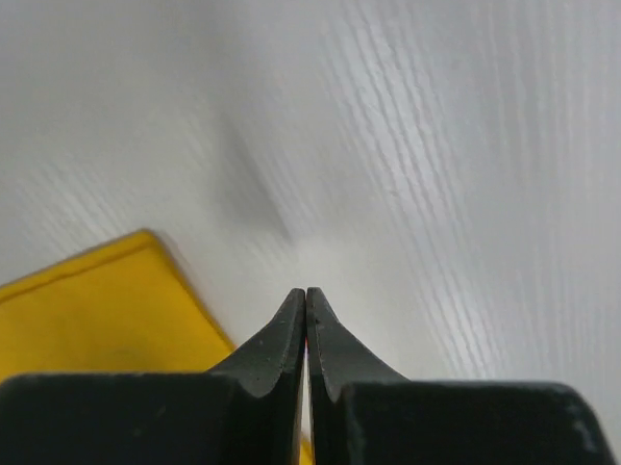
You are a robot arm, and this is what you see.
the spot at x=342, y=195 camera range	16 cm
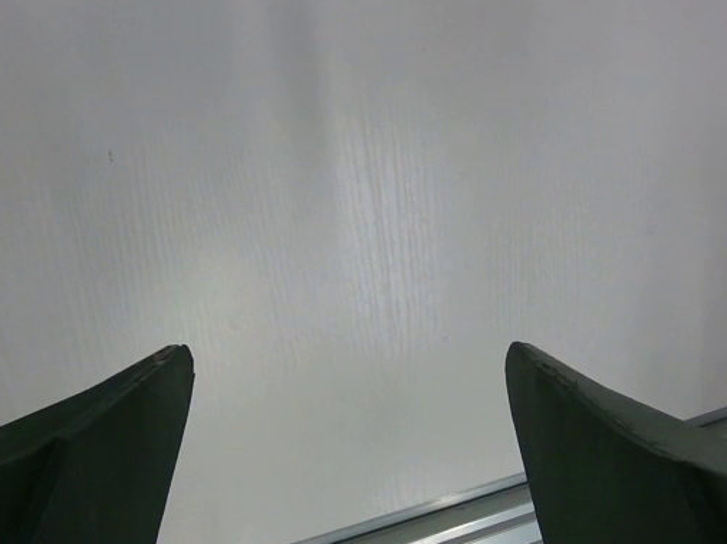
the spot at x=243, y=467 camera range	36 cm
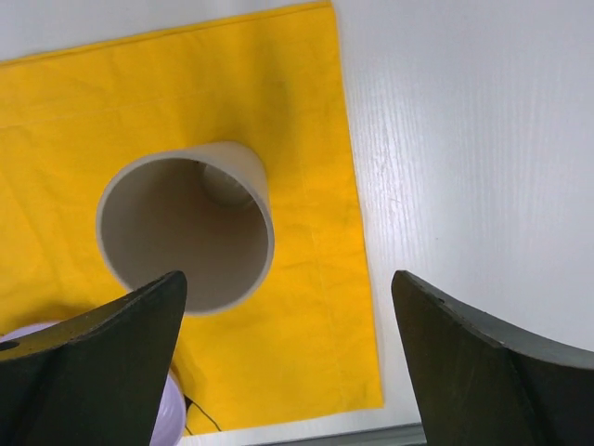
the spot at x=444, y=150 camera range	29 cm
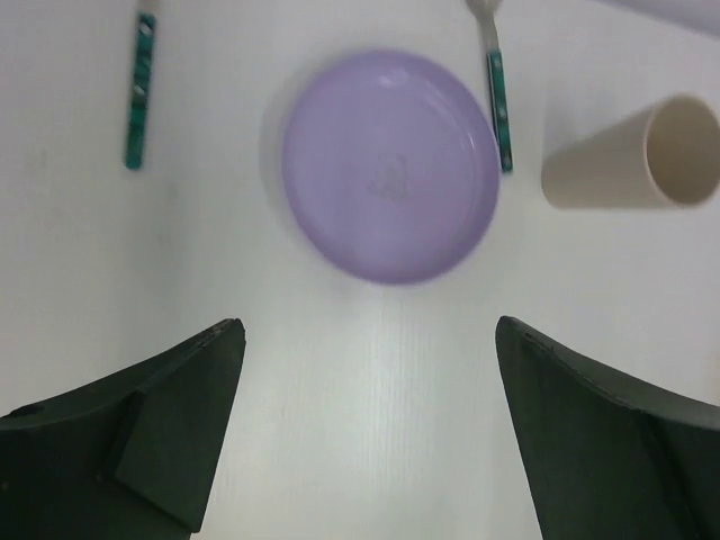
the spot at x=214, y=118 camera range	35 cm
